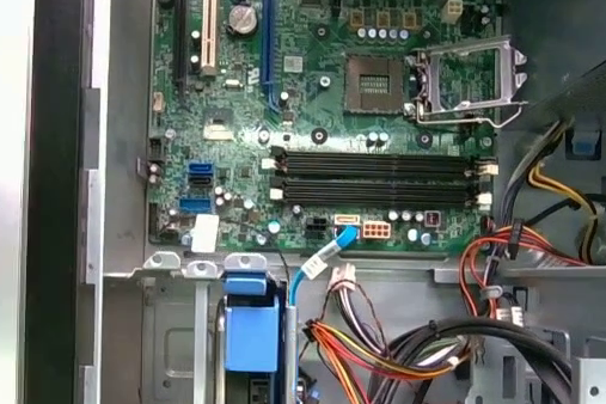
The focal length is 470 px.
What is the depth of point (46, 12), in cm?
17.6
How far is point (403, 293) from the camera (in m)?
0.34
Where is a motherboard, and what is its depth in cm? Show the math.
Pixel: (292, 89)
Endpoints: (150, 111), (483, 116)
Apparent size = sqrt((483 - 150)**2 + (116 - 111)**2) = 333 px
Real size ~ 23.0 cm
Depth = focal length * real size / apparent size = 470 * 23.0 / 333 = 32.5 cm
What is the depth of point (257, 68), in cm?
33.2
